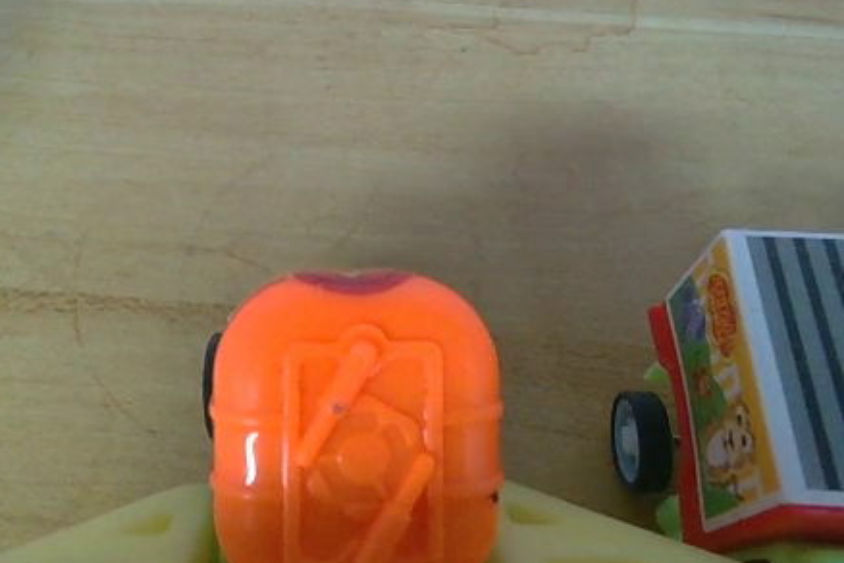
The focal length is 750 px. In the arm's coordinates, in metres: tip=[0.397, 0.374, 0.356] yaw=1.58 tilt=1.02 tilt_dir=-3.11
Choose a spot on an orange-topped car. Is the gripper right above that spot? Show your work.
Orange-topped car: pixel (355, 467)
Where the gripper would land: (339, 517)
Gap right in the picture ≈ 0.003 m
Gap up in the picture ≈ -0.003 m
Picture right, in the arm's axes = (cos(yaw), sin(yaw)) = (cos(1.58), sin(1.58)) = (-0.009, 1.000)
Picture up, in the arm's axes = (-sin(yaw), cos(yaw)) = (-1.000, -0.009)
Move = gap right × picture right + gap up × picture up = 0.003 × (-0.009, 1.000) + (-0.003) × (-1.000, -0.009) = (0.003, 0.003) m
Target = tip + move = (0.397, 0.374) + (0.003, 0.003) = (0.400, 0.377) m
Distance to move = √(0.003² + 0.003²) = 0.004 m
Lined up (within 0.02 m)? 0.004 < 0.02, so yes
